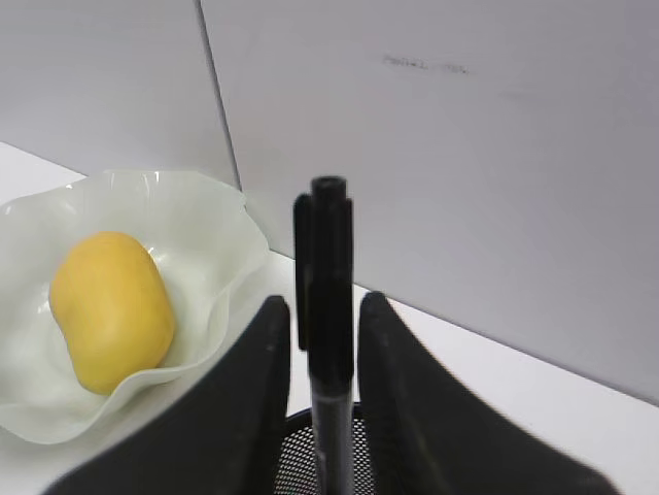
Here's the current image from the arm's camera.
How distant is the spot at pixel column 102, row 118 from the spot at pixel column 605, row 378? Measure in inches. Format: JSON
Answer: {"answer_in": 15.8}
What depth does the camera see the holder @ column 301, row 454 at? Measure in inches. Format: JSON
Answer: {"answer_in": 8.1}
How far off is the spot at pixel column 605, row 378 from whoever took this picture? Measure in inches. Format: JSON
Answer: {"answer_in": 11.1}
